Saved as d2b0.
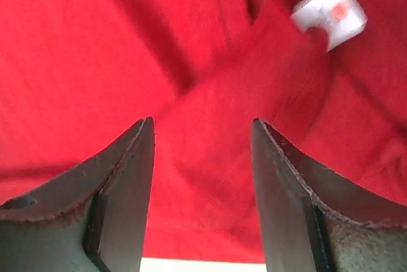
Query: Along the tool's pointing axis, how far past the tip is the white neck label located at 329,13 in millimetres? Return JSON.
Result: {"estimate_mm": 58}
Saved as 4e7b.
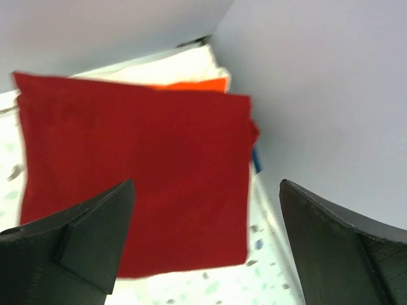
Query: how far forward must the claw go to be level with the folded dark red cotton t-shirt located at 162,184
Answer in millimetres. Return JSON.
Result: {"estimate_mm": 77}
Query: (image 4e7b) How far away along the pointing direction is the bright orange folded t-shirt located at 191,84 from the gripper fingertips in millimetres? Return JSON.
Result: {"estimate_mm": 190}
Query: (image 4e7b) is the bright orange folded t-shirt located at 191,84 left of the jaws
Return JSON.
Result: {"estimate": true}
